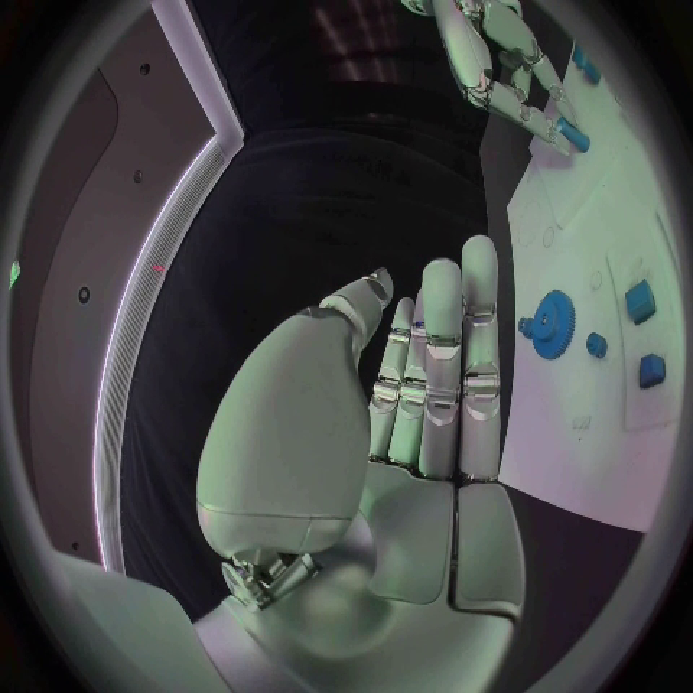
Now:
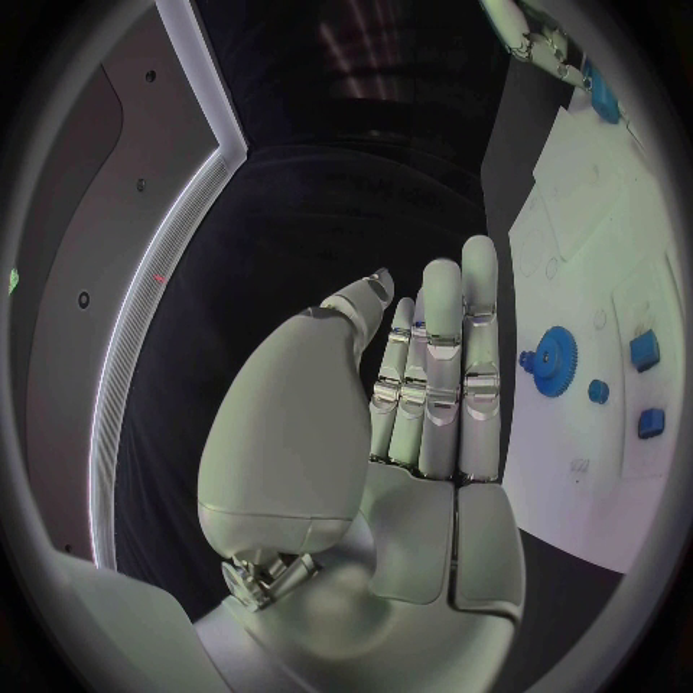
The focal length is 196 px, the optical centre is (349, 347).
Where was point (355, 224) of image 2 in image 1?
[355, 205]
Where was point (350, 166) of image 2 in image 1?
[348, 149]
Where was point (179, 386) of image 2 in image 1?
[182, 374]
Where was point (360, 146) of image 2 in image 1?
[358, 128]
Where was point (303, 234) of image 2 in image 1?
[303, 217]
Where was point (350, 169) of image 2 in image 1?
[348, 151]
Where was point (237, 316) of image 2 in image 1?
[238, 301]
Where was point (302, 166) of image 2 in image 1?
[300, 150]
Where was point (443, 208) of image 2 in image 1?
[443, 188]
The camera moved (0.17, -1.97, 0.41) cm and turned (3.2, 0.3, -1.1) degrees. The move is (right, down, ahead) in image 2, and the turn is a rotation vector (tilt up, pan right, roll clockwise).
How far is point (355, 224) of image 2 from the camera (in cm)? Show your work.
In image 1: (355, 205)
Lens distortion: too large to triangulate
Estimated depth ≈ 76.6 cm
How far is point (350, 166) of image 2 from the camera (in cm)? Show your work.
In image 1: (348, 149)
Lens distortion: too large to triangulate
Estimated depth ≈ 83.4 cm
